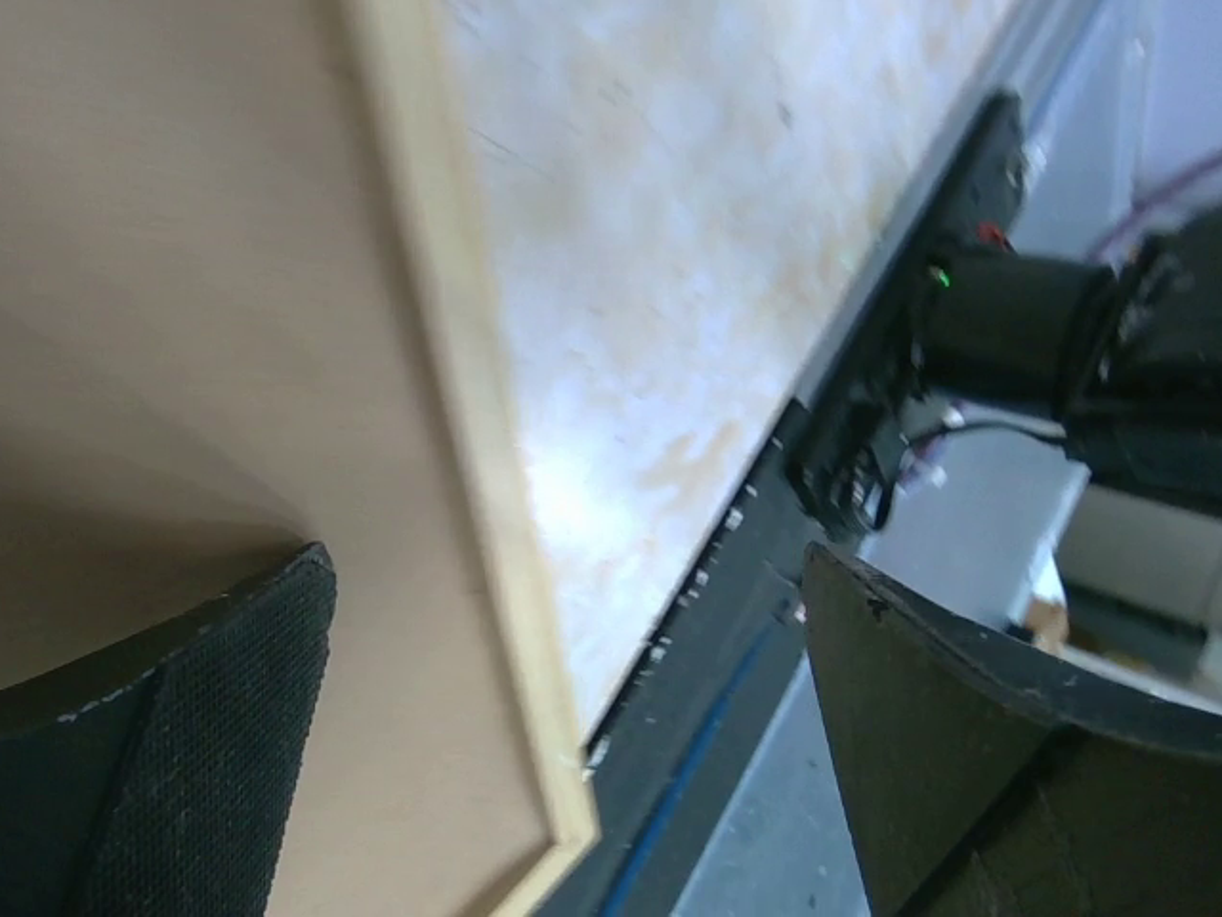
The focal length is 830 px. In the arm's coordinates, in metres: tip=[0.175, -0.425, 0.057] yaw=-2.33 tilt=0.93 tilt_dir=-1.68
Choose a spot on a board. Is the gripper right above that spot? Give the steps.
Board: at (121, 362)
Going straight down, the gripper lands at: (421, 501)
Offset right in the picture ≈ -0.055 m
Offset up in the picture ≈ 0.040 m
Picture right, in the arm's axes = (cos(yaw), sin(yaw)) = (cos(-2.33), sin(-2.33)) = (-0.688, -0.725)
Picture up, in the arm's axes = (-sin(yaw), cos(yaw)) = (0.725, -0.688)
Move = offset right × picture right + offset up × picture up = -0.055 × (-0.688, -0.725) + 0.040 × (0.725, -0.688) = (0.067, 0.012) m
Target = tip + move = (0.175, -0.425) + (0.067, 0.012) = (0.242, -0.413) m
Length of the move = √(0.067² + 0.012²) = 0.068 m
Lined up (within 0.02 m)? 0.068 ≥ 0.02, so no
